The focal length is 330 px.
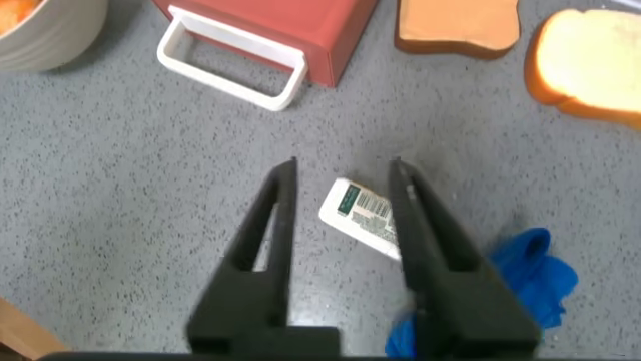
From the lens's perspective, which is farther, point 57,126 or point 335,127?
point 57,126

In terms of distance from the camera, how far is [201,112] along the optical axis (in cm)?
35.2

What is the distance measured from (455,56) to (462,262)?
306 millimetres

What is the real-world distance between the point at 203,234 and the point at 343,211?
0.486 feet

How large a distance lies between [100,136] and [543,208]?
459 millimetres

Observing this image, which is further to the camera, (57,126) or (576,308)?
(57,126)

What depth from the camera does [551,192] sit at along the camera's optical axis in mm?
294

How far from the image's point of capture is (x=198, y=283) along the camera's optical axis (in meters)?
0.32

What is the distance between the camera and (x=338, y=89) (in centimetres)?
33.8

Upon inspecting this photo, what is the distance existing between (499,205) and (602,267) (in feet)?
0.32

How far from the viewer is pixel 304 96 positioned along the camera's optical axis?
341 millimetres

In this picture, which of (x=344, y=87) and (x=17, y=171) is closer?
(x=344, y=87)

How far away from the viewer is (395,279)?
295 mm

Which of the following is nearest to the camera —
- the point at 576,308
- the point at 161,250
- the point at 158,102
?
the point at 576,308

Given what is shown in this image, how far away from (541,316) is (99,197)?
1.375 feet

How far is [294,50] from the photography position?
0.29m

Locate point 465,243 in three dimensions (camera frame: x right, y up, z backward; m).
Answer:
(0.039, -0.015, -0.085)

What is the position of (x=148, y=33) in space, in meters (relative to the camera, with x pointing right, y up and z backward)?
(-0.200, 0.178, -0.381)

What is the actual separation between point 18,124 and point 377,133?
16.32 inches

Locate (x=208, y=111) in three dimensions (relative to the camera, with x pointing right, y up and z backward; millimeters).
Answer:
(-118, 78, -351)

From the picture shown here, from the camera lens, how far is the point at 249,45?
1.017 feet

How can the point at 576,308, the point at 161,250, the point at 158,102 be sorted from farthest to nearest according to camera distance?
the point at 158,102 → the point at 161,250 → the point at 576,308

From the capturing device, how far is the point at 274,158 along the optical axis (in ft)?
1.09
